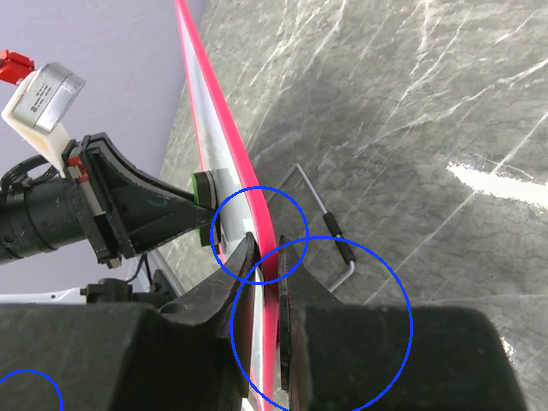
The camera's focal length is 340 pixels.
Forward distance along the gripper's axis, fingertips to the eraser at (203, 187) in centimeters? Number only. 12.7
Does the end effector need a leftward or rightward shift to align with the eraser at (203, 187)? left
